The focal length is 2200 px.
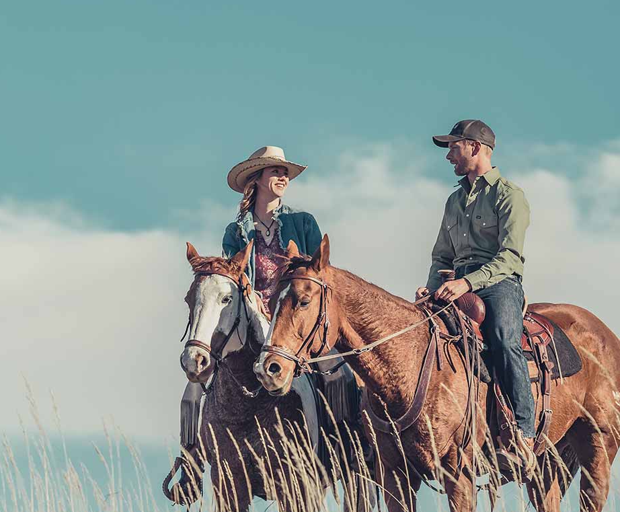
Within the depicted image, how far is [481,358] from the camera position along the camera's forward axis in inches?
667

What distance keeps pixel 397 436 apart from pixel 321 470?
63.6 inches

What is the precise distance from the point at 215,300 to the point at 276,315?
1271 millimetres

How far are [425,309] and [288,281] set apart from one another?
2094 millimetres

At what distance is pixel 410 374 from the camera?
1605cm

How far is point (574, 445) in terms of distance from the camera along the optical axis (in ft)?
66.4

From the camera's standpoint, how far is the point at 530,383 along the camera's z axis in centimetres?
1735

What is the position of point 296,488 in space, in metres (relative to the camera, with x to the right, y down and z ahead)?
(-0.10, 1.69, 16.00)

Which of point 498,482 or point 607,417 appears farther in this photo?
point 607,417

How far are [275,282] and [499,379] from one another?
1967mm

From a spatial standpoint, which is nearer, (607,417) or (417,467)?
(417,467)

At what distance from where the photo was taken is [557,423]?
62.2 ft

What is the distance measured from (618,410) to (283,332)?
6.04 m

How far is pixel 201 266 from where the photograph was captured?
54.8ft

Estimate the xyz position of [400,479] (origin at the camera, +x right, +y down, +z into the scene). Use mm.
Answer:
(671, 1656, 16366)

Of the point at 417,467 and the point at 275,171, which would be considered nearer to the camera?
the point at 417,467

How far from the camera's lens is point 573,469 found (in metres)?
20.8

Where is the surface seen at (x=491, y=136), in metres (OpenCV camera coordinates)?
(1.53, -1.01, 18.62)

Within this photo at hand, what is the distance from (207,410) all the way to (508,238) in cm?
278

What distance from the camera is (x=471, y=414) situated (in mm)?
16436

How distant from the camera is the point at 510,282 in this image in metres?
17.6
